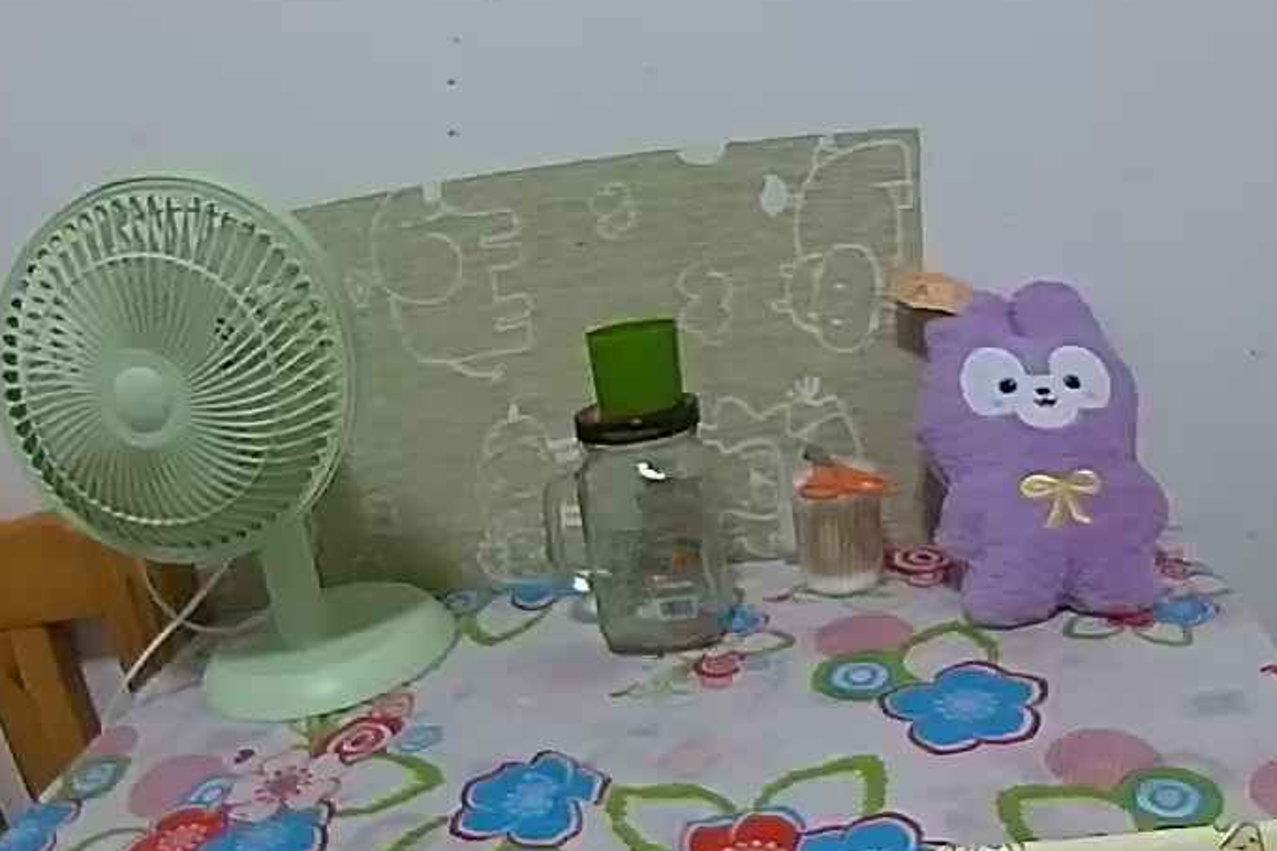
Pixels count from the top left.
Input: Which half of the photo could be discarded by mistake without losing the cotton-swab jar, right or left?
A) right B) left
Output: B
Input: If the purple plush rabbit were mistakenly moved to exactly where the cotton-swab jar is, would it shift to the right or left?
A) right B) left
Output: B
